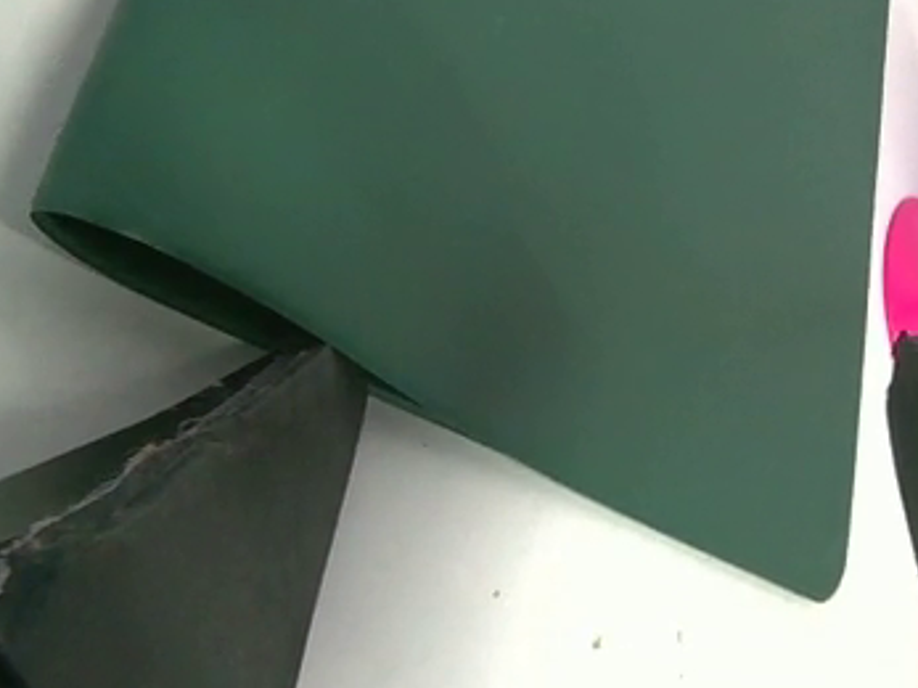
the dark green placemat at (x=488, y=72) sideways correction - left by 2.3 cm
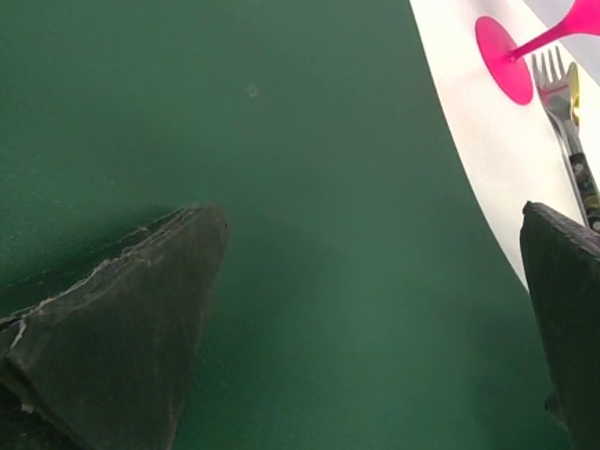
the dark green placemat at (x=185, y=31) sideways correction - left by 6.2 cm
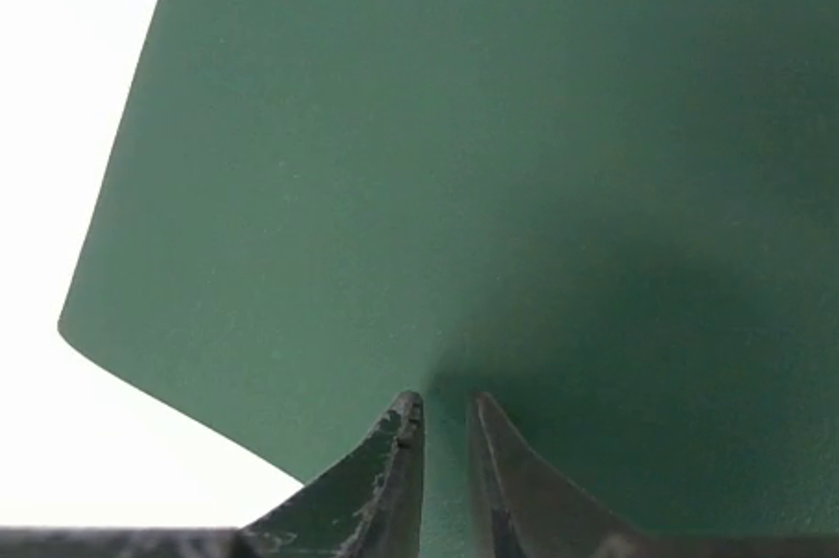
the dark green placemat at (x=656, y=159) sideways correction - right by 3.9 cm
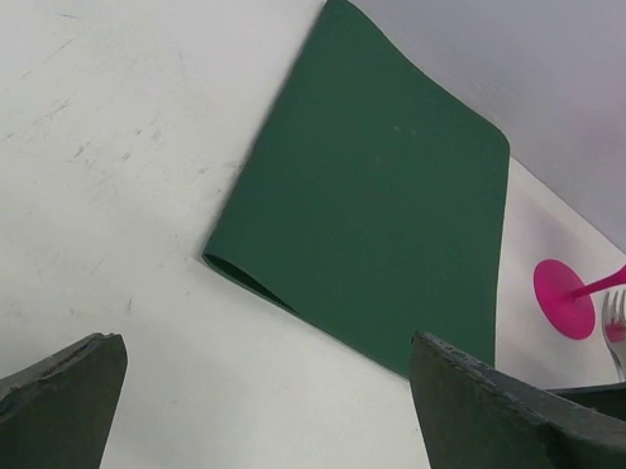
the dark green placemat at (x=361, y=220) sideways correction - right by 6.8 cm
